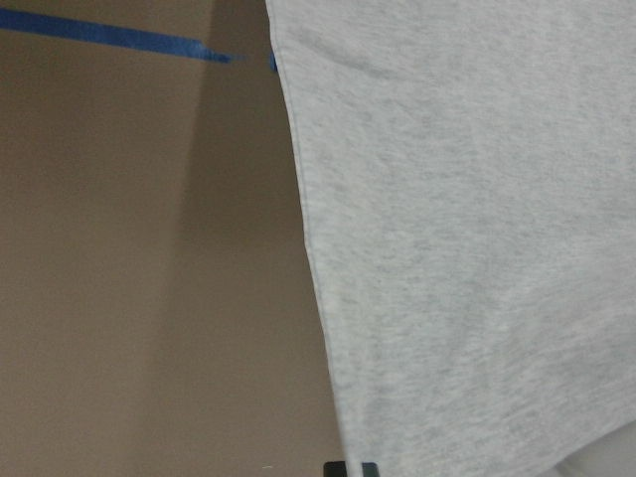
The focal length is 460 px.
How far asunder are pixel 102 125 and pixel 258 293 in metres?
0.130

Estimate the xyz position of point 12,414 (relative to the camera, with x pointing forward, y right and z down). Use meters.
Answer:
(0.270, -0.180, 0.102)

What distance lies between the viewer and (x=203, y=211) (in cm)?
27.1

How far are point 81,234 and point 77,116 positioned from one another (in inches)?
2.53

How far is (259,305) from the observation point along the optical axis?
287 millimetres

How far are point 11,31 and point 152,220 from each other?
0.390 feet

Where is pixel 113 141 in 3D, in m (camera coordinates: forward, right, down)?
(0.256, -0.113, -0.055)

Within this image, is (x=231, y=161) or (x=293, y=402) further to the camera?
(x=293, y=402)

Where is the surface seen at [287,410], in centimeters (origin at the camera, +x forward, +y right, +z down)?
(30.4, -2.0, 11.2)

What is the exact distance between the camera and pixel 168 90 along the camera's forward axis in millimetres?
258

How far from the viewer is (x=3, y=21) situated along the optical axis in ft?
0.772

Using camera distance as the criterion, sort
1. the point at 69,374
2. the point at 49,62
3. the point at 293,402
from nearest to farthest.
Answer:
the point at 49,62 → the point at 69,374 → the point at 293,402

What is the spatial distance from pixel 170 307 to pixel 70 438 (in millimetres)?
101

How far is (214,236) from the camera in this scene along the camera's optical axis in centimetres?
27.4

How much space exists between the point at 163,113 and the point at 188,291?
0.340 ft

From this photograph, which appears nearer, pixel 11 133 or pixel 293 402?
pixel 11 133

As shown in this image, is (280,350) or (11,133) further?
(280,350)

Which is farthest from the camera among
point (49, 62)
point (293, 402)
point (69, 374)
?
point (293, 402)

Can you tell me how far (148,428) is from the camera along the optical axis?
287 millimetres

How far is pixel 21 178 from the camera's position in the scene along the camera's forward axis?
249mm

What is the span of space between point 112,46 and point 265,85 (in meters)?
0.084

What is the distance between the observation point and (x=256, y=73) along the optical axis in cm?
26.3

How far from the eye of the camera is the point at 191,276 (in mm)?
276
